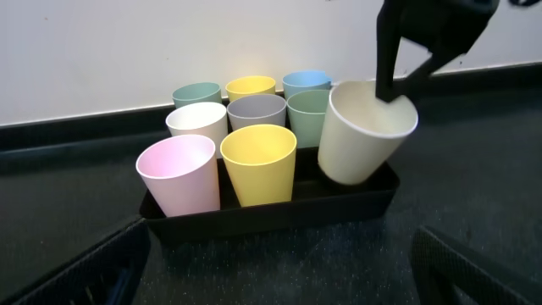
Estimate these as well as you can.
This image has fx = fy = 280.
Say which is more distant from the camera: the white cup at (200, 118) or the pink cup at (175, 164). the white cup
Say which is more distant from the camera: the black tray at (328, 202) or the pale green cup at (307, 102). the pale green cup
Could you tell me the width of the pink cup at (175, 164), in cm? 6.4 cm
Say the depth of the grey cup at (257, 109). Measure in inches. 14.8 in
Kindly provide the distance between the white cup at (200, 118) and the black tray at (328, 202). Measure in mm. 202 mm
